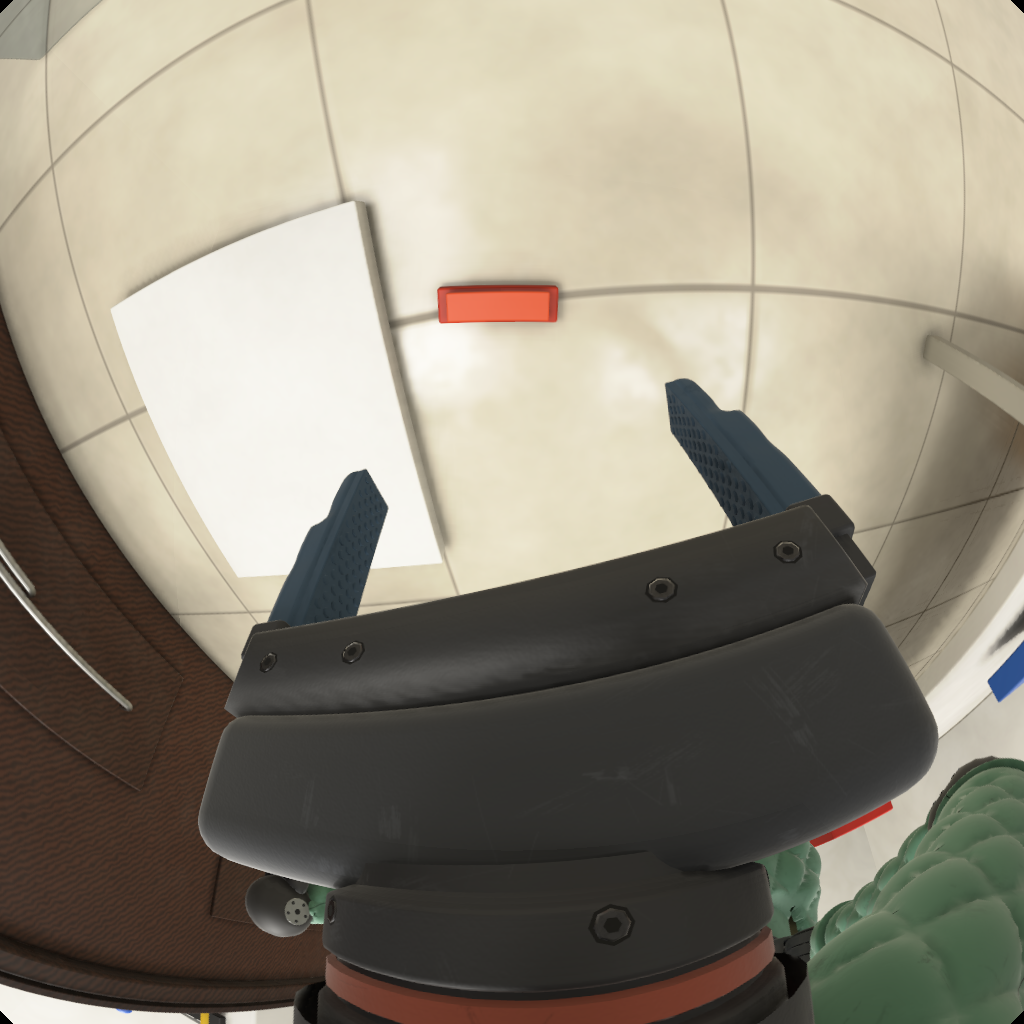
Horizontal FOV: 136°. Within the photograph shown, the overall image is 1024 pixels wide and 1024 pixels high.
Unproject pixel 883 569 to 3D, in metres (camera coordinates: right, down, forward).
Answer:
(0.817, 0.126, 0.694)

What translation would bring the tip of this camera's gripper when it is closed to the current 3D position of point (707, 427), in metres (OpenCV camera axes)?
(0.052, 0.000, -0.043)

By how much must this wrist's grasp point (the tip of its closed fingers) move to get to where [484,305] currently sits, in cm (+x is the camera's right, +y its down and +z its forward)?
(-2.8, -17.6, 23.1)

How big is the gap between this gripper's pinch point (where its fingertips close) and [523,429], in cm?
35.2

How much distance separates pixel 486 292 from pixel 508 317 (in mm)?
33

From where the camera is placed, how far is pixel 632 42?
0.224 m

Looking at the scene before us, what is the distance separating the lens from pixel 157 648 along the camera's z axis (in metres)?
0.647

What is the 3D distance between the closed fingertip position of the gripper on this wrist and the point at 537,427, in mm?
352

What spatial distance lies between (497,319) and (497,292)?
0.090ft

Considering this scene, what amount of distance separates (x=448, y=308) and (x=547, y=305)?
0.096m

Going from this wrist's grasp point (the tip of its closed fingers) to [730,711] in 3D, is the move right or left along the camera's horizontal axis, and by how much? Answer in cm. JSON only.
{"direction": "right", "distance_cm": 2.3}

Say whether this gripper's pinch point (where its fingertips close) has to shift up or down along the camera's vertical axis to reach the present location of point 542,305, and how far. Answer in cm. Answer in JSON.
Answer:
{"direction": "up", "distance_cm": 17.7}

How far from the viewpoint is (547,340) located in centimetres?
43.1

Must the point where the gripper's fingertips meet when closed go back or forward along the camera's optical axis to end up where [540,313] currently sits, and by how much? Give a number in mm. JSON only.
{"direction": "forward", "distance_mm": 238}

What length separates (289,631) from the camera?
0.075m

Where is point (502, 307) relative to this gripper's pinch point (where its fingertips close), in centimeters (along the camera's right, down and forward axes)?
(-1.1, -17.4, 23.3)

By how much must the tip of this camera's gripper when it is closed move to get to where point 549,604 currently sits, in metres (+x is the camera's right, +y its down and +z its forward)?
(0.004, 0.037, -0.088)

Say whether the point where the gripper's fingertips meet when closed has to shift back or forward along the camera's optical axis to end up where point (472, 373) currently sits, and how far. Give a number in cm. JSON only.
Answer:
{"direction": "forward", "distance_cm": 30.0}

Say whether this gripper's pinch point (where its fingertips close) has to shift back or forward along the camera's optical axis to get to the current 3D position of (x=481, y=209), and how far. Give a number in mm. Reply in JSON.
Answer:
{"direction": "forward", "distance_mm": 193}

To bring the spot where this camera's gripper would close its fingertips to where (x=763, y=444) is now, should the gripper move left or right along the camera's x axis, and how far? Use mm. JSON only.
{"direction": "right", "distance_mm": 62}
